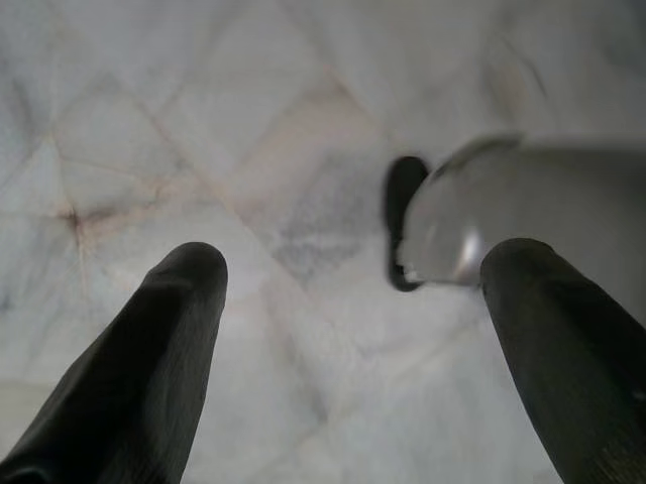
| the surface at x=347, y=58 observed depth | 57.8cm |
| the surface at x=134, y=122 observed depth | 61.3cm |
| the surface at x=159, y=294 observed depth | 7.4cm |
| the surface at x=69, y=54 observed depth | 59.6cm |
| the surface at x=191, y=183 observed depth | 62.2cm |
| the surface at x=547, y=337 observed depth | 7.3cm |
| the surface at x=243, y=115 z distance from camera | 60.2cm |
